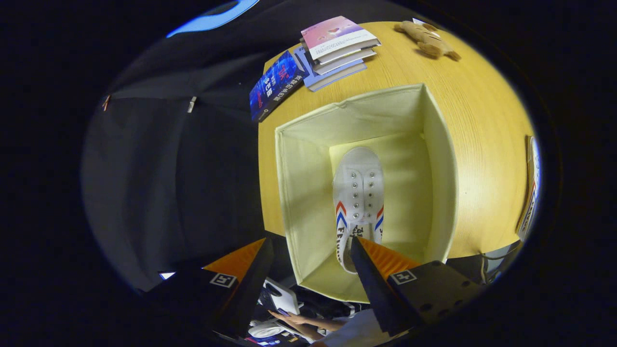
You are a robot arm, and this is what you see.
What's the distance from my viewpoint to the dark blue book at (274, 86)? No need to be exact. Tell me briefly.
It's 16 inches away.

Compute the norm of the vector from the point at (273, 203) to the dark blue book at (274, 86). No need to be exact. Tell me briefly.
Roughly 17 inches.

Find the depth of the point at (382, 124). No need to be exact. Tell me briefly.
About 8 inches.

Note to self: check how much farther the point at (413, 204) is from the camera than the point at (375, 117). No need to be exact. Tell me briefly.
Roughly 2 inches farther from the camera.

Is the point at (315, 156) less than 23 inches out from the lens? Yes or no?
yes

